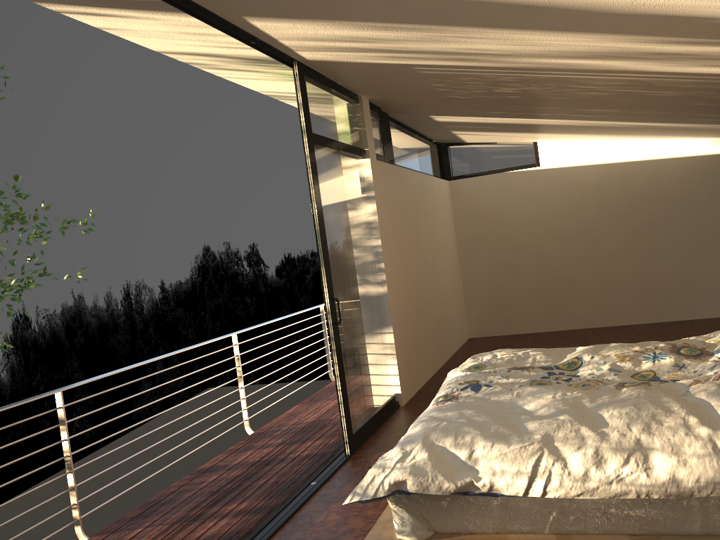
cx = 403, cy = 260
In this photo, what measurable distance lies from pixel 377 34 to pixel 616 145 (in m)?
4.69

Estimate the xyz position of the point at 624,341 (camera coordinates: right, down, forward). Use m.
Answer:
(2.25, 0.82, 6.33)

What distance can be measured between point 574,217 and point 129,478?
25935 mm

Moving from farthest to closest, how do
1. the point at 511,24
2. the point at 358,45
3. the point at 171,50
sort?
1. the point at 171,50
2. the point at 358,45
3. the point at 511,24

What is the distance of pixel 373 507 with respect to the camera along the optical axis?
3.08 meters

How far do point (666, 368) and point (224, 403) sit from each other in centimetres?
3662

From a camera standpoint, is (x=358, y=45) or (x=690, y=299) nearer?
(x=358, y=45)

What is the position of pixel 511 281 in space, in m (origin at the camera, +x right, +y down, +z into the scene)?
(1.32, 0.25, 7.58)

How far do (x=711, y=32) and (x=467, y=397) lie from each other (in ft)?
7.15

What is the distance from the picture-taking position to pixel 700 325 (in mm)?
6656

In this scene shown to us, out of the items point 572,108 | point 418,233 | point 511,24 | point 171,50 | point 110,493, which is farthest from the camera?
point 110,493

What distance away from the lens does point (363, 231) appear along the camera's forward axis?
4618mm

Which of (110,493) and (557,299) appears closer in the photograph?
(557,299)

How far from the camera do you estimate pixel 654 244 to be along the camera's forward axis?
23.3 feet

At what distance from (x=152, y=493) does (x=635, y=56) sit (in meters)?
26.4

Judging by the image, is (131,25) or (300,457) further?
(300,457)

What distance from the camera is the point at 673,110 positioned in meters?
5.21

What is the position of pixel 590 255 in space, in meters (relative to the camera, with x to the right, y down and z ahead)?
(2.20, -0.06, 7.31)

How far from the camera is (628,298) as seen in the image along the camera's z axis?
23.7 ft

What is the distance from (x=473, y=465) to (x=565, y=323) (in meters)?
5.60

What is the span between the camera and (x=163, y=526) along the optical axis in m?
3.17

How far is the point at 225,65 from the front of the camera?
404 cm

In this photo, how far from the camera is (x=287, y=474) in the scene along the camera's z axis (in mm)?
3684
